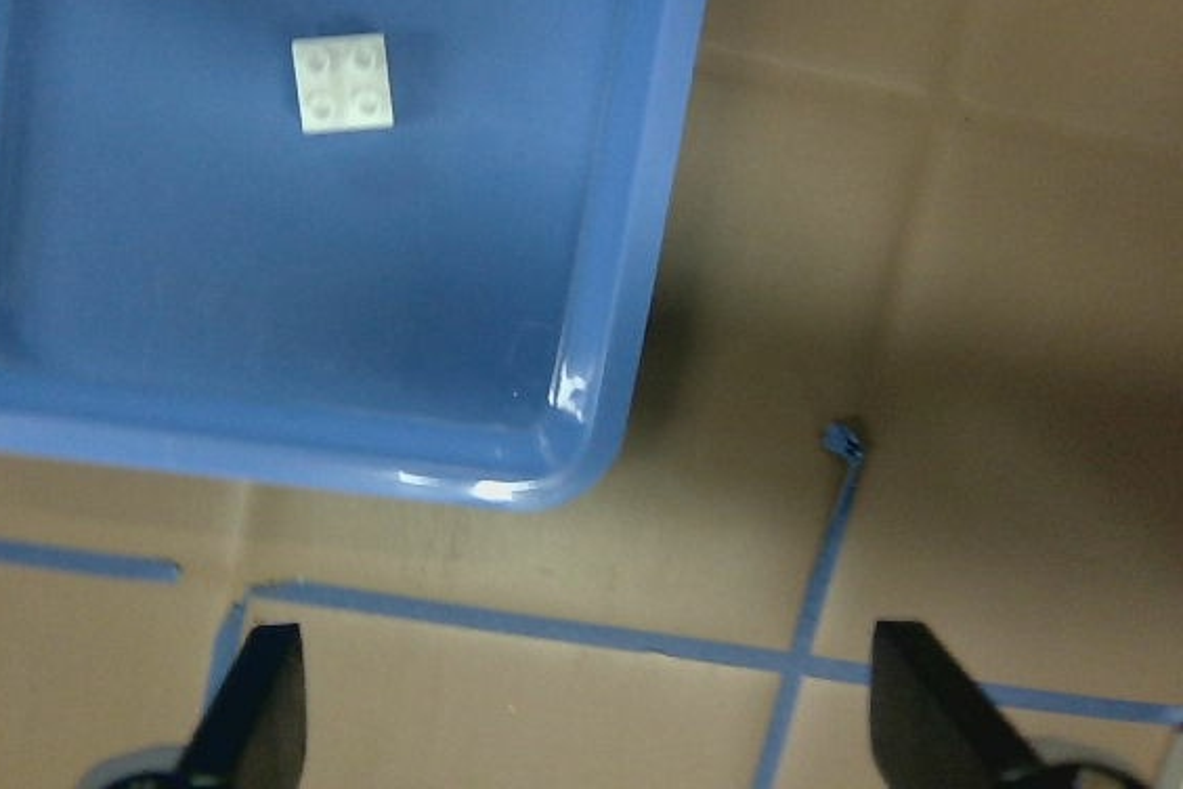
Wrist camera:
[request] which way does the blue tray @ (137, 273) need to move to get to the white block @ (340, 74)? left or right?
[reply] right
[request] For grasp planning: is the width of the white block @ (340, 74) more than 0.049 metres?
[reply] no
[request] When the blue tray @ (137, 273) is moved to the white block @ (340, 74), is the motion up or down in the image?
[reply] up
